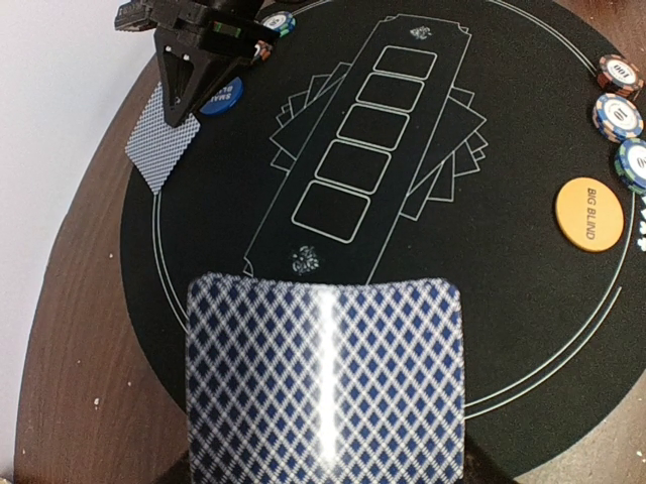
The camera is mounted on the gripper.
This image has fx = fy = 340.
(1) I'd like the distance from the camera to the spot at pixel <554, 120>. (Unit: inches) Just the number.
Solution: 7.6
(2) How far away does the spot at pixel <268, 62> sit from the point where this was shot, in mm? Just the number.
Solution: 288
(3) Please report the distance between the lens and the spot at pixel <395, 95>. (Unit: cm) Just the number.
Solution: 23.4
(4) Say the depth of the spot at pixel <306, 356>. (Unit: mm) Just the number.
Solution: 67
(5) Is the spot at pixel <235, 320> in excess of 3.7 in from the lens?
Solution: No.
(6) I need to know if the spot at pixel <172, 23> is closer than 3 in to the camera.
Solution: No.
